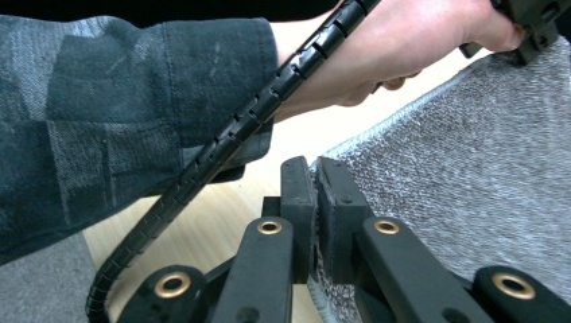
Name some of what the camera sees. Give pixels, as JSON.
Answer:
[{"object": "cloth", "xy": [485, 175]}]

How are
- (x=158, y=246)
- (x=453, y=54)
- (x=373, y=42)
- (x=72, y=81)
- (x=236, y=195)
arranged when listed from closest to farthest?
(x=72, y=81) < (x=373, y=42) < (x=158, y=246) < (x=236, y=195) < (x=453, y=54)

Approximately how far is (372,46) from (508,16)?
0.285ft

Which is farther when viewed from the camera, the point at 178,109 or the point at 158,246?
the point at 158,246

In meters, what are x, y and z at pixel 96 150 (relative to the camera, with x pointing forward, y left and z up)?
(0.111, 0.072, 0.004)

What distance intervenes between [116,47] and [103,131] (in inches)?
1.29

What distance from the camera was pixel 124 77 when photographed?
11.2cm

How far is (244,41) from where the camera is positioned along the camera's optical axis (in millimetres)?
119

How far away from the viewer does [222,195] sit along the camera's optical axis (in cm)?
24.0

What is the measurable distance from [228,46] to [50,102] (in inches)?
2.64

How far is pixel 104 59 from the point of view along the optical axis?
0.11 meters

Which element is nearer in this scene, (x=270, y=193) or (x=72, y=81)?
(x=72, y=81)

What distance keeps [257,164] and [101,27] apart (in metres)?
0.17

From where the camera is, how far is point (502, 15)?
155mm

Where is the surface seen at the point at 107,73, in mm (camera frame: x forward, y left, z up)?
(110, 67, 33)

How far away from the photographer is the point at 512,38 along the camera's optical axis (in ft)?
0.54

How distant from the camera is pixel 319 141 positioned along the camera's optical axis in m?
0.29

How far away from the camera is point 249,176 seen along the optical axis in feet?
0.84
